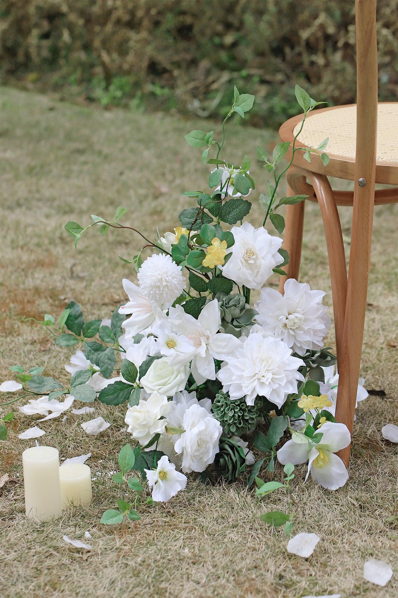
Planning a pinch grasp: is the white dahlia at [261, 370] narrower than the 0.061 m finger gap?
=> nope
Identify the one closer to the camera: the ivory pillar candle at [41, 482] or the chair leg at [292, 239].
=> It looks like the ivory pillar candle is nearer.
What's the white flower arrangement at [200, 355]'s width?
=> I'd say 0.50 m.
